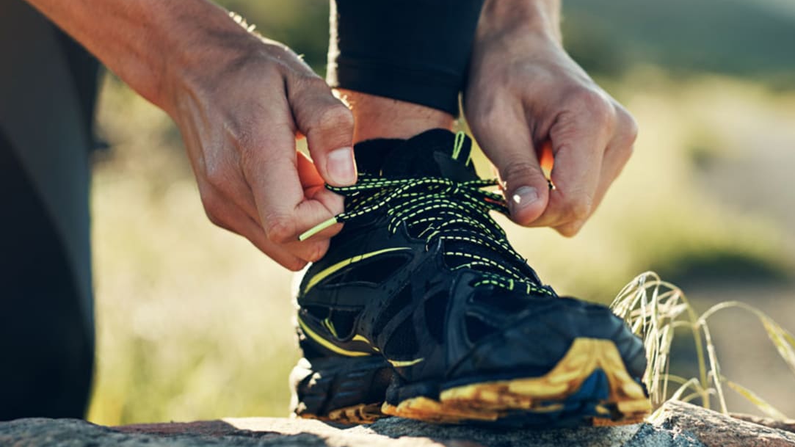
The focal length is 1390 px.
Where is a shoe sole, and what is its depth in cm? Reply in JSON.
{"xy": [506, 401], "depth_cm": 84.6}
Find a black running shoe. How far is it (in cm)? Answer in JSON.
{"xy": [449, 309], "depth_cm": 90.2}
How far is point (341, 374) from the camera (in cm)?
103.3
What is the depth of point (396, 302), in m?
0.957
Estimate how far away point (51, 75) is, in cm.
128.2
